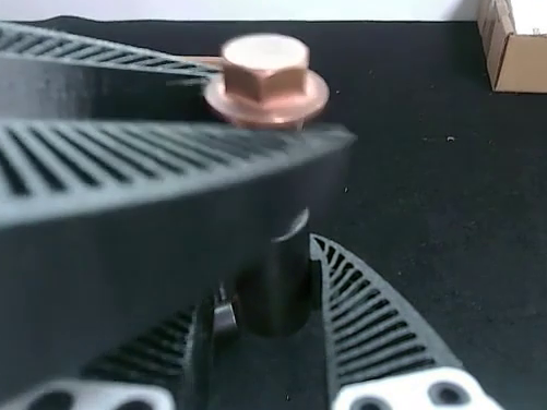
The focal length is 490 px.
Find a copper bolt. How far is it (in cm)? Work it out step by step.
Pixel: (264, 88)
Endpoints: (266, 34), (266, 127)
Size in the image = 127 - 34 = 93 px
True size ~ 1.8 cm
Depth = focal length * true size / size in the image = 490 * 1.8 / 93 = 9.5 cm
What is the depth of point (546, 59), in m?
0.350
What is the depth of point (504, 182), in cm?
32.7
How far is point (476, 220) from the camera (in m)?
0.308
